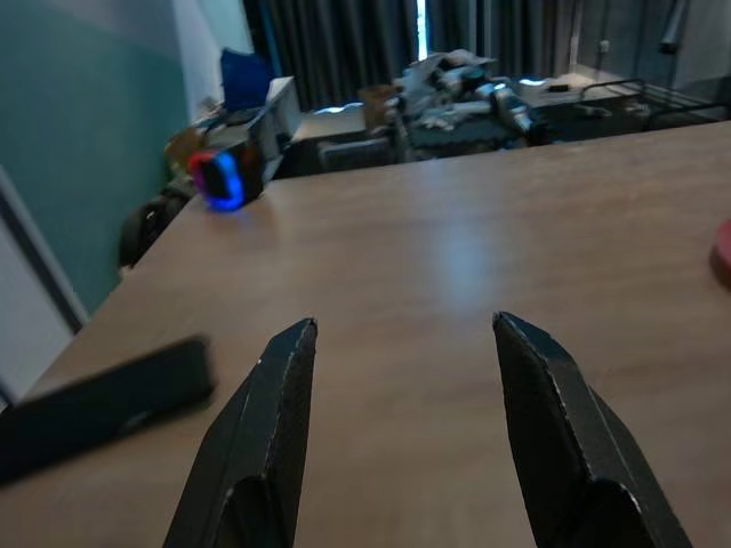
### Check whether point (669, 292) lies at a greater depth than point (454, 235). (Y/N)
N

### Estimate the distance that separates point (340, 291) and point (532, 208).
about 24 cm

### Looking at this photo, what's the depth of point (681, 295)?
about 35 cm

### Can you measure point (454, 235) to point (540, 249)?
about 9 cm

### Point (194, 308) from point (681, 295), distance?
about 40 cm

